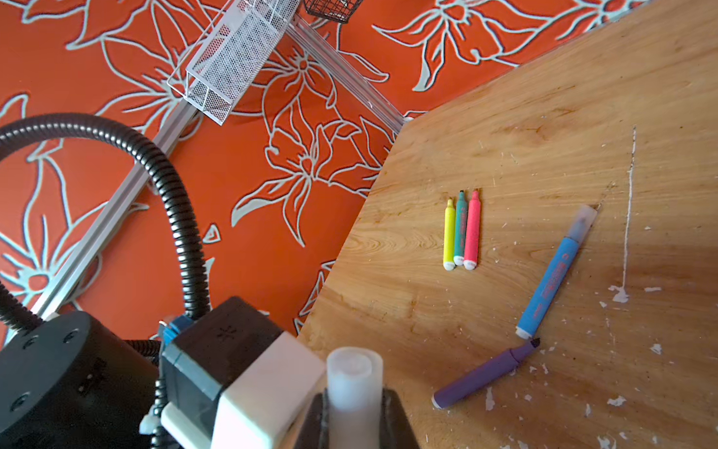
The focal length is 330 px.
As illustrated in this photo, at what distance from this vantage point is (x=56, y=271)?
567mm

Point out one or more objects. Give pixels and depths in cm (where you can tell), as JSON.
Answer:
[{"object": "bare purple pen", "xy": [486, 375], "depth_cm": 31.4}, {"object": "capped blue pen", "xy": [551, 282], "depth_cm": 30.7}, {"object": "clear cap", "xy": [354, 413]}]

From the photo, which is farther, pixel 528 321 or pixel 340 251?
pixel 340 251

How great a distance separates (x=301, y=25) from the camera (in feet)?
2.496

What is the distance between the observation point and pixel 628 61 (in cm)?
38.2

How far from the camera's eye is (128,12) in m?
0.625

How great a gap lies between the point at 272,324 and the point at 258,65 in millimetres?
611

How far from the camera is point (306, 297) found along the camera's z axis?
2.555 ft

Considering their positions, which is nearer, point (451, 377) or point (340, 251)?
point (451, 377)

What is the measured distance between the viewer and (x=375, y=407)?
0.277 ft

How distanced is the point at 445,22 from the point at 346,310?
0.526 m

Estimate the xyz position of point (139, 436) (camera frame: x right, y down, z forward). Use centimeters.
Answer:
(-10.7, 9.6, 15.9)

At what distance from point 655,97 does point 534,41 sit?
0.889ft

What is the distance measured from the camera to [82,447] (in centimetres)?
14.2

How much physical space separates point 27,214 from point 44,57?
0.852 feet

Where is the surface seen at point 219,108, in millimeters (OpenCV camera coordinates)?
(-269, -209, 625)

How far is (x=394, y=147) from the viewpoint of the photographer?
828 mm

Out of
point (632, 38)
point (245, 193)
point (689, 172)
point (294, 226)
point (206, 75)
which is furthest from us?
point (294, 226)
